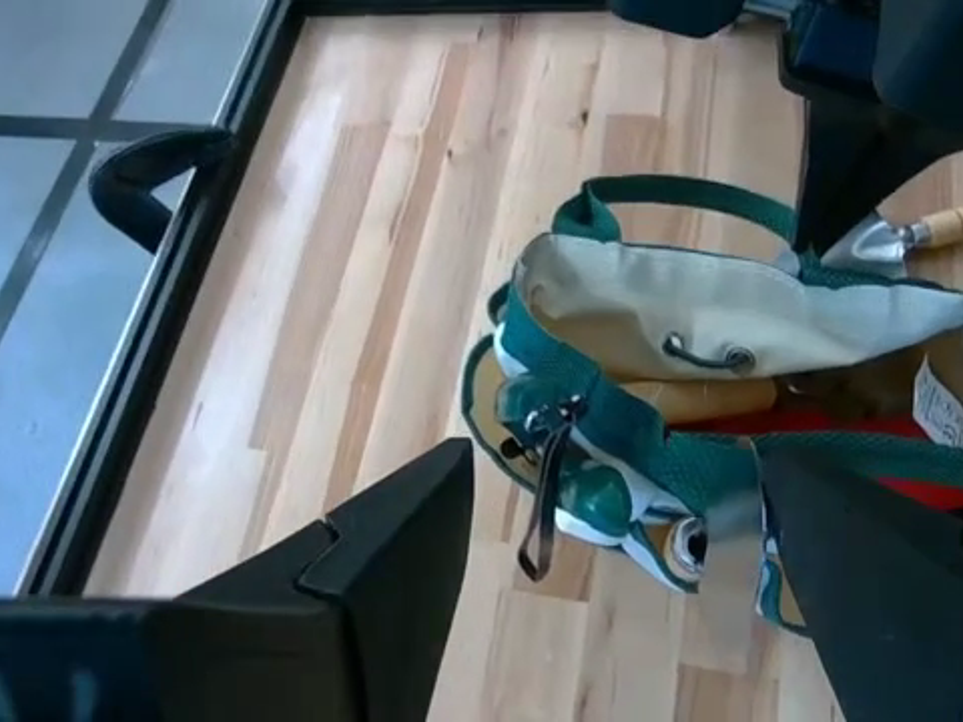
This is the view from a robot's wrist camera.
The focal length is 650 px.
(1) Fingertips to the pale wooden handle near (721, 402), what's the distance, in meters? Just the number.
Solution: 0.139
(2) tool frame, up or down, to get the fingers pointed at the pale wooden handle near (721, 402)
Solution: down
